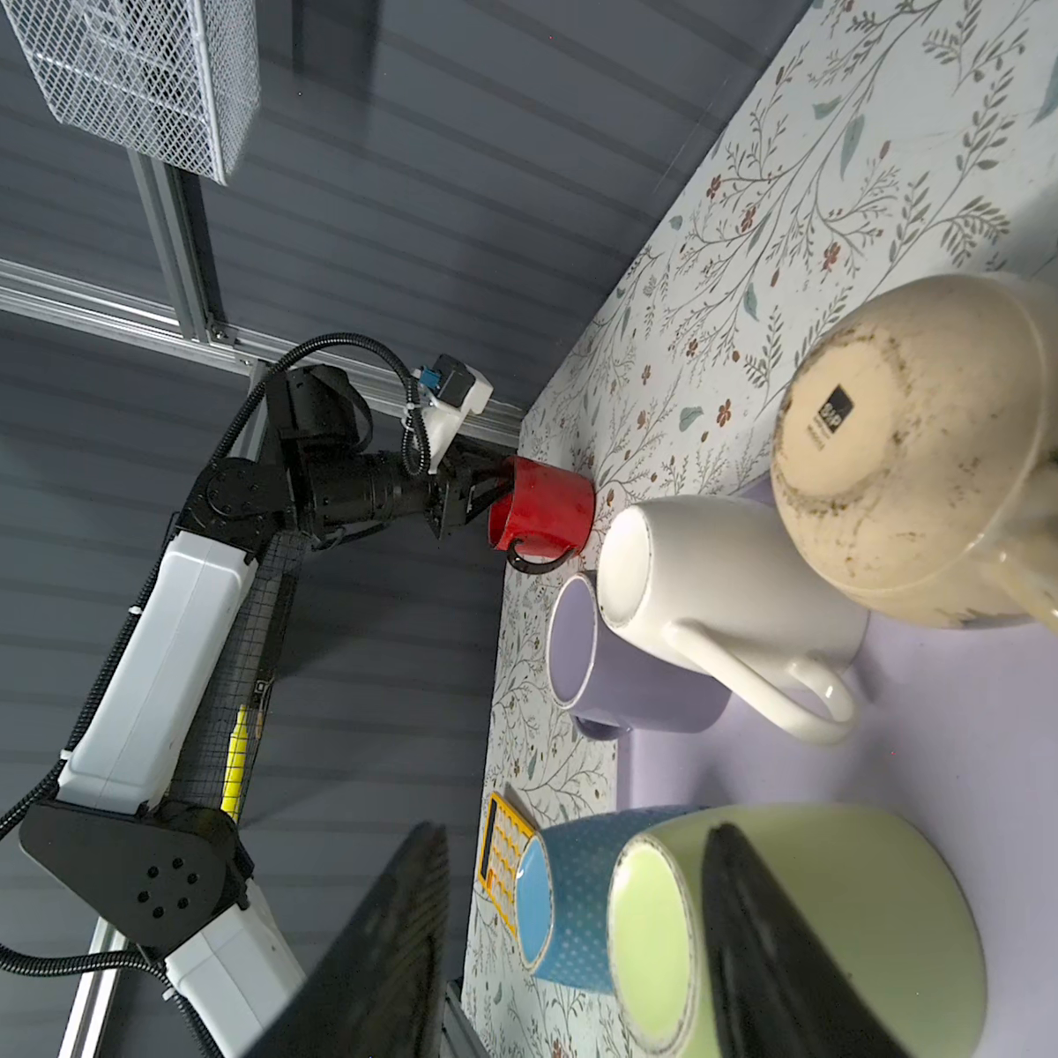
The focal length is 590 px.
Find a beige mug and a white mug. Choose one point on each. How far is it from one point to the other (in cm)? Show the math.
Beige mug: at (979, 435), depth ≈ 14.3 cm
White mug: at (709, 589), depth ≈ 23.9 cm
Difference in the image plane ≈ 6.4 cm
Depth difference = 23.9 - 14.3 = 9.6 cm
Total distance = sqrt(difference in the image plane^2 + depth difference^2) = sqrt(6.4^2 + 9.6^2) = 11.5 cm
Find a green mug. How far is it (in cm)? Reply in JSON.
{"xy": [868, 883], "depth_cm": 19.6}
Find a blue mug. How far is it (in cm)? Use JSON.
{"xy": [562, 883], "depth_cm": 26.6}
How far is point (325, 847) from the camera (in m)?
0.735
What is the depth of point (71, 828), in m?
0.382
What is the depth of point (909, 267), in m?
0.277
